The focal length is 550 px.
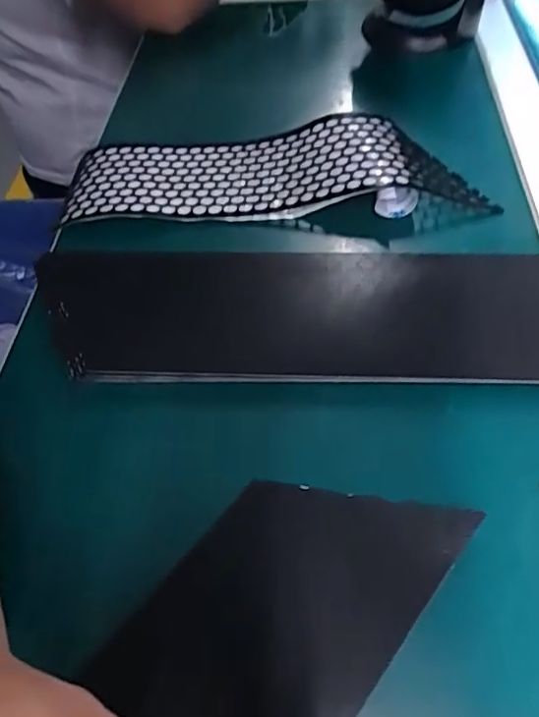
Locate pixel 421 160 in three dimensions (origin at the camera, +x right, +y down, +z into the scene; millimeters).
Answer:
(118, -154, 425)

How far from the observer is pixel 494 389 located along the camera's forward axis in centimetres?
30.8

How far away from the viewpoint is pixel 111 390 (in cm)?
31.8

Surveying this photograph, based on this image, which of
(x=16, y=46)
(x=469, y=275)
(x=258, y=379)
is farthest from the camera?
(x=16, y=46)

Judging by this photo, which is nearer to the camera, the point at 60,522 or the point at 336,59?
the point at 60,522

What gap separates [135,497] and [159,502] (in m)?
0.015

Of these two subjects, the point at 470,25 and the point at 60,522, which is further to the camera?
the point at 470,25

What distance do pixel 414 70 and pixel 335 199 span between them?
0.867 feet

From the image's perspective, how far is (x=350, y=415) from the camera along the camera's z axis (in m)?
0.309

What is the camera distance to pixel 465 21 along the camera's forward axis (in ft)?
1.717

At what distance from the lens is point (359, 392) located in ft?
1.036

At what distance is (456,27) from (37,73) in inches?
20.13

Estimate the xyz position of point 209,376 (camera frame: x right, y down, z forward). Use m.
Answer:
(-0.035, 0.010, 0.316)

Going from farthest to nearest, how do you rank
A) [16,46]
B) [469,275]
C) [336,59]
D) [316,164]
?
1. [16,46]
2. [336,59]
3. [316,164]
4. [469,275]

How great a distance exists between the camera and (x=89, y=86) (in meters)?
0.724

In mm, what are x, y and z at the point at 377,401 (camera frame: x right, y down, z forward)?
(61, 24, 311)

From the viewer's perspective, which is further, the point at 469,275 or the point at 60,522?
the point at 469,275

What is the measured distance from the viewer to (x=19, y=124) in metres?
0.784

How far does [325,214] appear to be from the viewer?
395 mm

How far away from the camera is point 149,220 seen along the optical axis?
0.401 m

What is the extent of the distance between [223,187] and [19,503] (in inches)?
10.38

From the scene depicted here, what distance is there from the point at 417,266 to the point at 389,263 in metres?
0.020

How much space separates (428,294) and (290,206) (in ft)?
0.383
